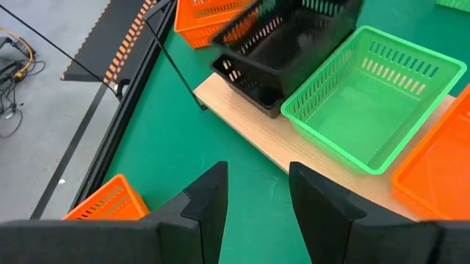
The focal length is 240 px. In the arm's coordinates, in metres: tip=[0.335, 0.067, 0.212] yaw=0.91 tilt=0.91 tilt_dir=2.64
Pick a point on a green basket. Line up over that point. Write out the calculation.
Green basket: at (358, 109)
Going straight down, the gripper lands at: (282, 239)
Gap right in the picture ~ 0.113 m
Gap up in the picture ~ 0.142 m
Picture right, in the arm's axes = (cos(yaw), sin(yaw)) = (cos(0.91), sin(0.91)) = (0.614, 0.790)
Picture up, in the arm's axes = (-sin(yaw), cos(yaw)) = (-0.790, 0.614)
Move = gap right * picture right + gap up * picture up = 0.113 * (0.614, 0.790) + 0.142 * (-0.790, 0.614) = (-0.043, 0.176) m
New position = tip + move = (0.335, 0.067) + (-0.043, 0.176) = (0.292, 0.243) m
Length of the move = sqrt((-0.043)**2 + 0.176**2) = 0.181 m
Lined up to begin with (within 0.02 m)? 0.181 >= 0.02, so no
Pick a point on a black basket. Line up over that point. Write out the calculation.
Black basket: at (284, 35)
Going straight down, the gripper lands at: (282, 239)
Gap right in the picture ~ 0.034 m
Gap up in the picture ~ 0.267 m
Picture right, in the arm's axes = (cos(yaw), sin(yaw)) = (cos(0.91), sin(0.91)) = (0.614, 0.790)
Picture up, in the arm's axes = (-sin(yaw), cos(yaw)) = (-0.790, 0.614)
Move = gap right * picture right + gap up * picture up = 0.034 * (0.614, 0.790) + 0.267 * (-0.790, 0.614) = (-0.190, 0.191) m
New position = tip + move = (0.335, 0.067) + (-0.190, 0.191) = (0.145, 0.258) m
Length of the move = sqrt((-0.190)**2 + 0.191**2) = 0.269 m
Lined up to begin with (within 0.02 m)? 0.269 >= 0.02, so no
